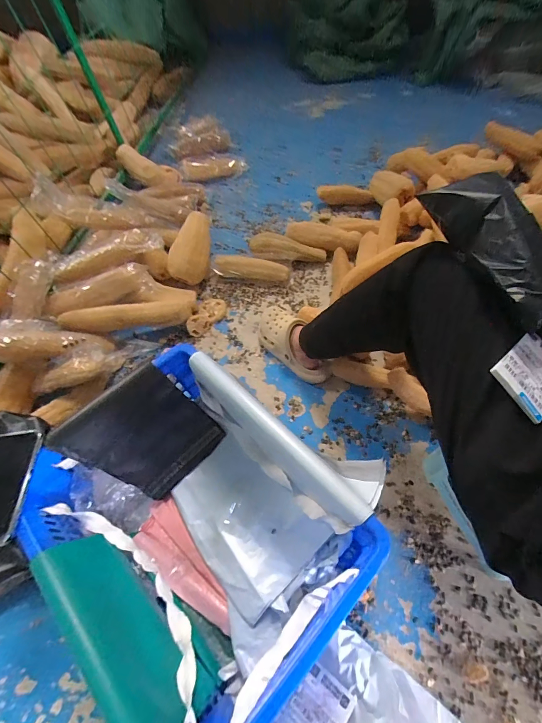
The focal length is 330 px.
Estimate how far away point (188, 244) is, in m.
0.996
